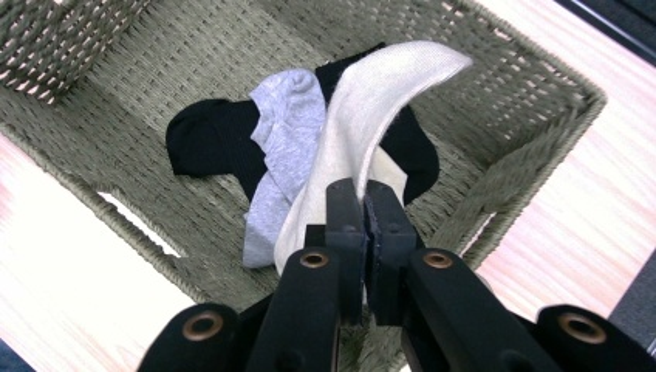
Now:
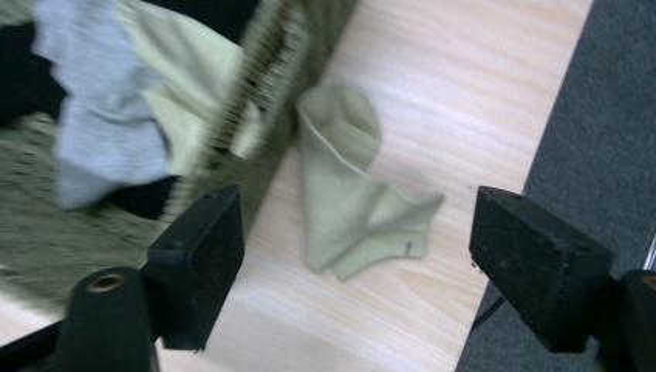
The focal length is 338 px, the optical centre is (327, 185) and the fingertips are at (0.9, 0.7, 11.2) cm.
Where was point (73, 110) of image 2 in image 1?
[274, 195]
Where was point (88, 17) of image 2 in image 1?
[294, 118]
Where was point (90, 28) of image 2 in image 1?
[294, 128]
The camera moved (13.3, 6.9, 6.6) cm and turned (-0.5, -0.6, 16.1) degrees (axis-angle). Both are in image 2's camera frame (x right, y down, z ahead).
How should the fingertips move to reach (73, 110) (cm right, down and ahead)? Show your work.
Same point in image 1: (274, 195)
Lens distortion: small
Corrected for the turn = (274, 195) rotated by (0.5, 0.6, -16.1) degrees = (282, 206)
Disparity in x = 282 - 73 = 209 px
Pixels from centre = 282 - 327 = -45 px
Depth = (focal length * move right - pixels from centre * move ahead) / disparity = (338 * 13.3 - (-45) * 6.6) / 209 = (4495.4 - (-297)) / 209 = 4792.4 / 209 = 22.9 cm
Right of the camera ~ -17.4 cm
Down from the camera ~ -5.2 cm
Offset = (right, down, depth) - fingertips = (-17.4, -5.2, 22.9) - (0.9, 0.7, 11.2) = (-18.3, -5.9, 11.7) cm
If I closed now, would that point be between the fingertips? no
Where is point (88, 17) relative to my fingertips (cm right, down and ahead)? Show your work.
Same point in image 1: (294, 118)
Lens distortion: small
Corrected for the turn = (294, 118) rotated by (0.5, 0.6, -16.1) degrees = (280, 126)
Disparity in x = 280 - 88 = 192 px
Pixels from centre = 280 - 327 = -47 px
Depth = (focal length * move right - pixels from centre * move ahead) / disparity = (338 * 13.3 - (-47) * 6.6) / 192 = (4495.4 - (-310.2)) / 192 = 4805.6 / 192 = 25.0 cm
Right of the camera ~ -17.8 cm
Down from the camera ~ -12.5 cm
Offset = (right, down, depth) - fingertips = (-17.8, -12.5, 25.0) - (0.9, 0.7, 11.2) = (-18.7, -13.2, 13.8) cm
If I closed now, would that point be between the fingertips? no
